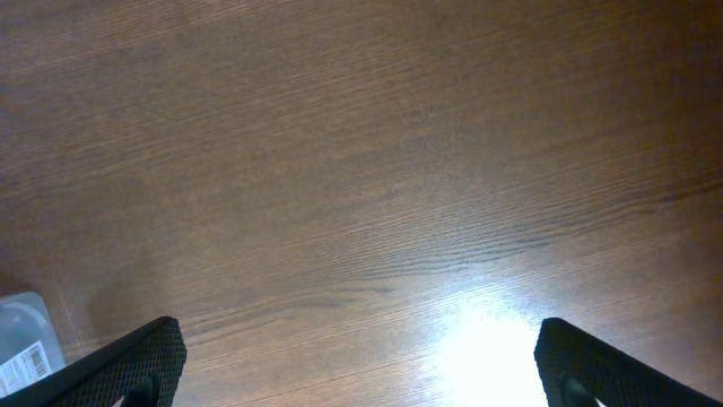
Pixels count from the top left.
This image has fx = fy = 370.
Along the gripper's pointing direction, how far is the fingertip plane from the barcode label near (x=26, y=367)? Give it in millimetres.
141 millimetres
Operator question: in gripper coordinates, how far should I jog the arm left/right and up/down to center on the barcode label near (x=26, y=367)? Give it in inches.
10.7 inches left, 6.9 inches down
